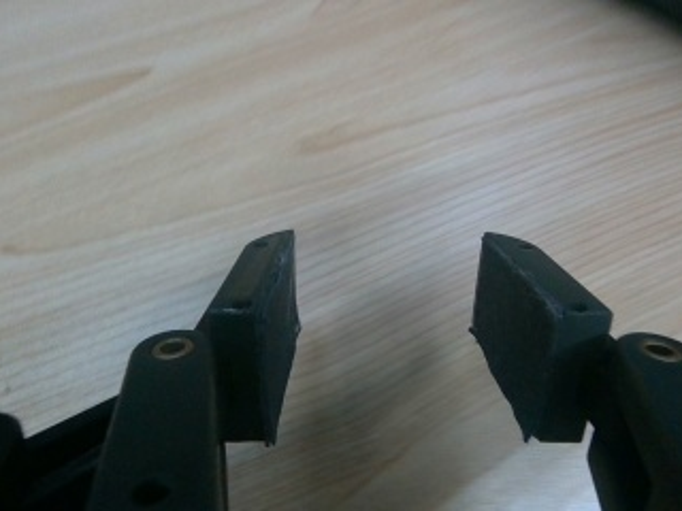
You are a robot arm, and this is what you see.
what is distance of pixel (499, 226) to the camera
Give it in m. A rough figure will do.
0.14 m
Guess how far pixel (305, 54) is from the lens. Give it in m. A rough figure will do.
0.17 m
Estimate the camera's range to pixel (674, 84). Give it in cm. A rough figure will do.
16 cm
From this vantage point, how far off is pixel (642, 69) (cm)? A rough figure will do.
16 cm
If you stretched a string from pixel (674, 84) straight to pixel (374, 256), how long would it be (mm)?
128 mm
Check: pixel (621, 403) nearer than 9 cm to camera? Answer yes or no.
yes
